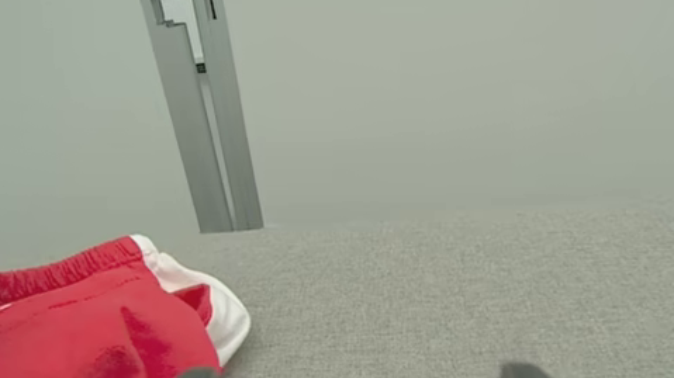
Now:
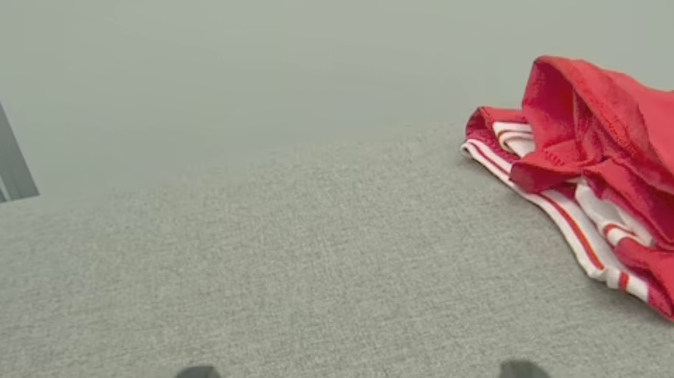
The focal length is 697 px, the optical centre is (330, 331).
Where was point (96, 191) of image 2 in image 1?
[349, 233]
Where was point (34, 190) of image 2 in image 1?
[260, 218]
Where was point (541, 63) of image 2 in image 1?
out of view
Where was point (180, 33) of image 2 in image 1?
[420, 85]
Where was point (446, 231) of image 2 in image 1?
out of view
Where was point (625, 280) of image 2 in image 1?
out of view
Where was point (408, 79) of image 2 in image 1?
[639, 149]
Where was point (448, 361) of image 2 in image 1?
out of view
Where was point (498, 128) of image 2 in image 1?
out of view
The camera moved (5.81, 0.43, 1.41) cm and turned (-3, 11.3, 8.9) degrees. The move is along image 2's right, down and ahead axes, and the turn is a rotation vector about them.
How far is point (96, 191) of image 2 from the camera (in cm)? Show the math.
Match in image 1: (349, 233)
Lens distortion: small
With the camera's turn undone = (349, 233) rotated by (3, -11.3, -8.9) degrees = (192, 203)
Disparity in x = 192 − 96 = 96 px
Pixels from centre = 192 − 330 = -138 px
Depth = (focal length × move right − pixels from centre × move ahead) ÷ disparity = (697 × 5.81 − (-138) × 1.41) ÷ 96 = (4049.57 − (-194.58)) ÷ 96 = 4244.15 ÷ 96 = 44.2 cm
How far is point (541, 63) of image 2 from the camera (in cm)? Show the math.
Match in image 1: out of view, so can't triangulate
Depth by eye ≈ 37.1 cm
